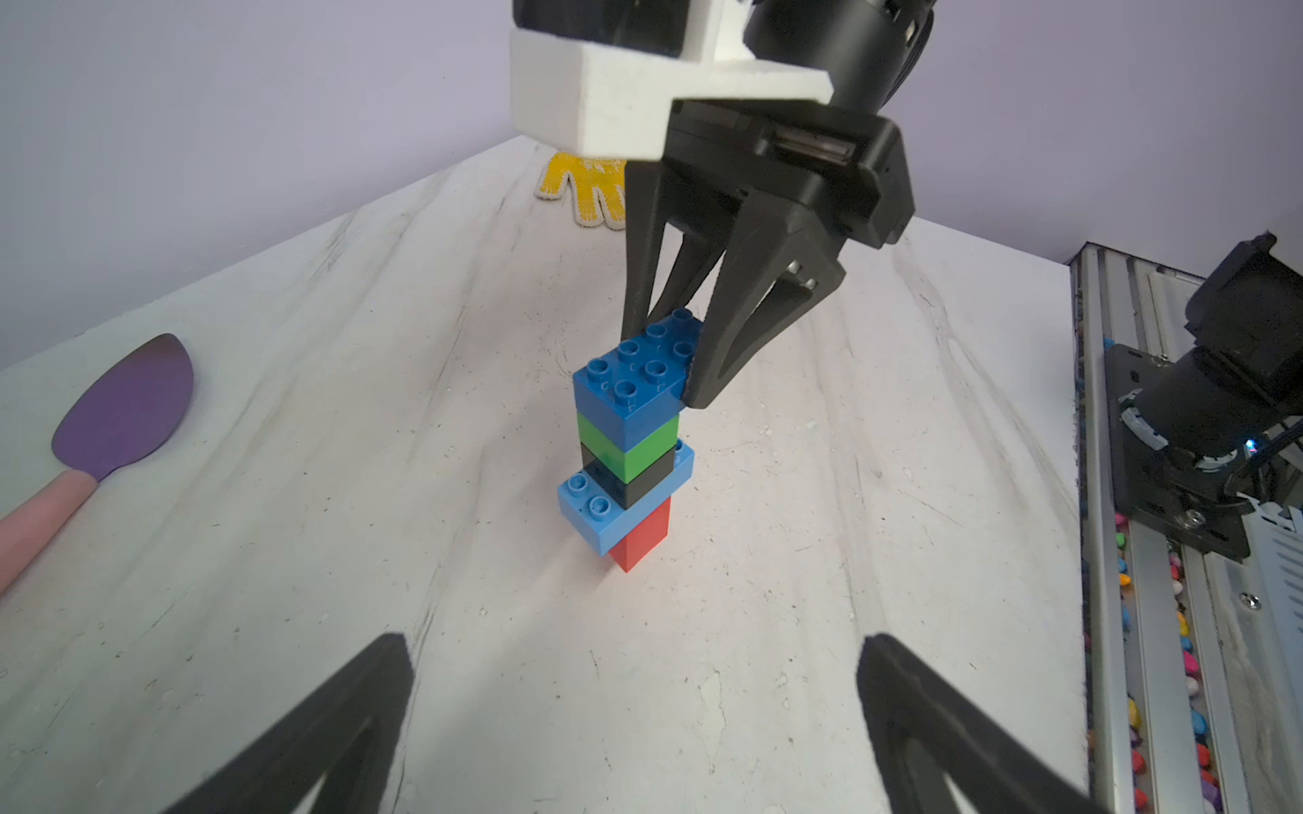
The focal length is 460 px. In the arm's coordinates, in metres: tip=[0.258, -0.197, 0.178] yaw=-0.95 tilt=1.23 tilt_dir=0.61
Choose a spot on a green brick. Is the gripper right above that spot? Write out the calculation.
Green brick: pixel (631, 462)
Going straight down, the gripper lands at: (631, 775)
Gap right in the image ~ -0.004 m
Gap up in the image ~ 0.085 m
Image right, in the arm's axes = (cos(yaw), sin(yaw)) = (cos(-0.95), sin(-0.95)) = (0.582, -0.813)
Image up, in the arm's axes = (-sin(yaw), cos(yaw)) = (0.813, 0.582)
Move = gap right * image right + gap up * image up = -0.004 * (0.582, -0.813) + 0.085 * (0.813, 0.582) = (0.067, 0.053) m
New position = tip + move = (0.258, -0.197) + (0.067, 0.053) = (0.325, -0.144) m
Distance to move = sqrt(0.067**2 + 0.053**2) = 0.085 m
Lined up (within 0.02 m)? 0.085 >= 0.02, so no
